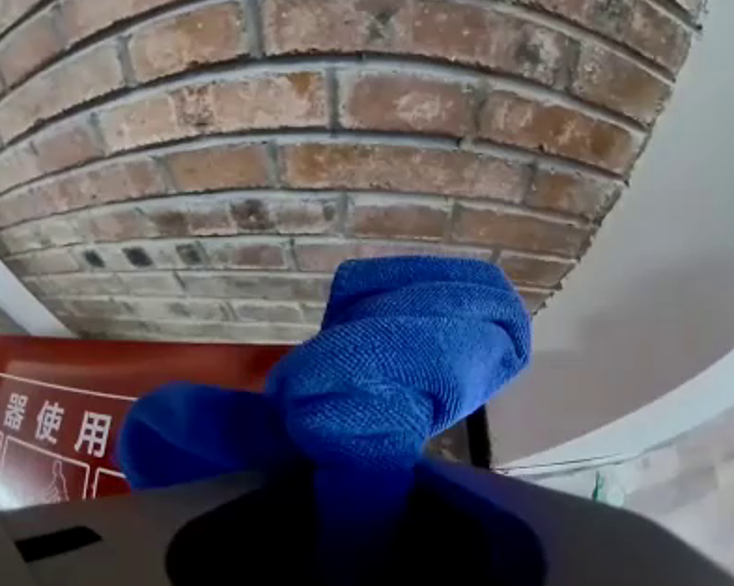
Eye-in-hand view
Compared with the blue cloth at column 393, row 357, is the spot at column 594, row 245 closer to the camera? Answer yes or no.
No.

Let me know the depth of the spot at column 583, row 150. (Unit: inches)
8.7

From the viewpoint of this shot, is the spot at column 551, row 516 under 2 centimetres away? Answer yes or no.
No.

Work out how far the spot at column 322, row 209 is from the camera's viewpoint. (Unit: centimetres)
28.9

